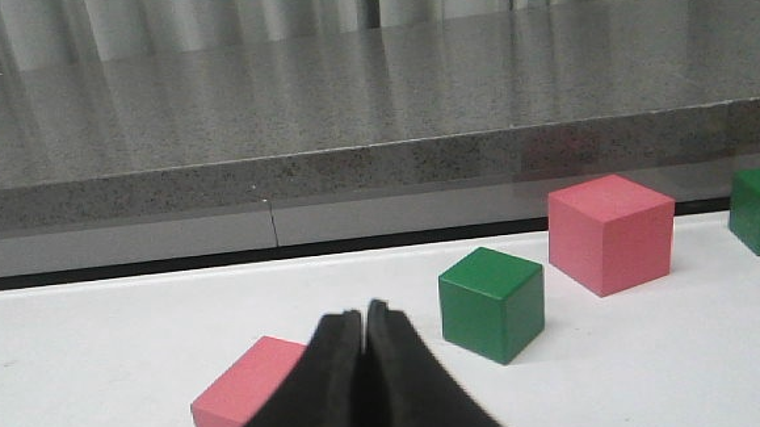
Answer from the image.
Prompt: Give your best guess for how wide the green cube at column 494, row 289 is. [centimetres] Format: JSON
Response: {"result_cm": 7.1}

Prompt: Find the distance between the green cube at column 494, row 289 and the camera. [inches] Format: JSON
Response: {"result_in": 15.3}

